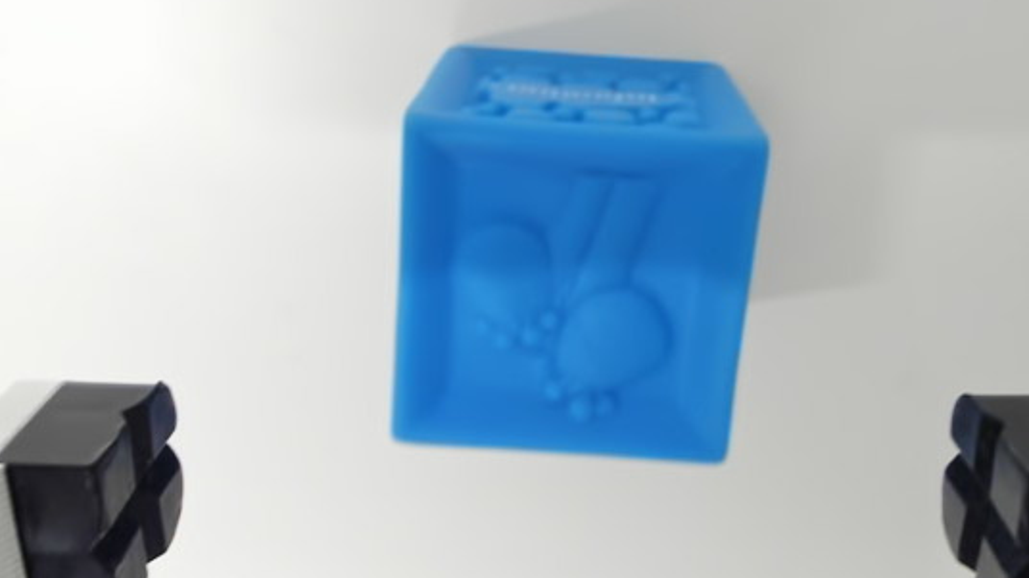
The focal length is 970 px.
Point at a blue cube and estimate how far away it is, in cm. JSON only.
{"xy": [582, 189], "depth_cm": 14.8}
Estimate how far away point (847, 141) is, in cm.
19.5
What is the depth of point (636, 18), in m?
0.188
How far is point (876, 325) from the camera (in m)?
0.207
